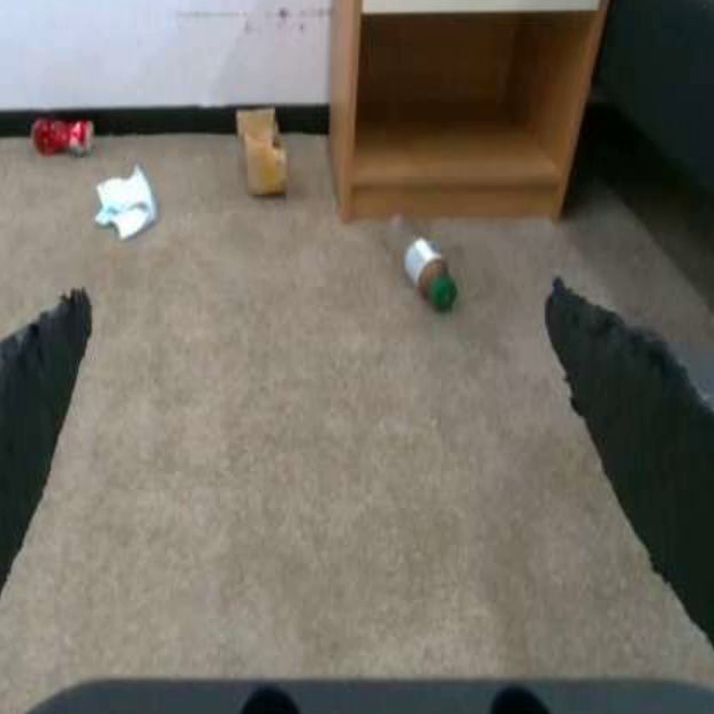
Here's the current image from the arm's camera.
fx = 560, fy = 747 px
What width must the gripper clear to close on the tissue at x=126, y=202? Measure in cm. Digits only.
11.0
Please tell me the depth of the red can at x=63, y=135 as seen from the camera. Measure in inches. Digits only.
45.6
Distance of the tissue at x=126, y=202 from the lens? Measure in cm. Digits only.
101.0
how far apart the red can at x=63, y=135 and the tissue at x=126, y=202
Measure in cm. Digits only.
26.0
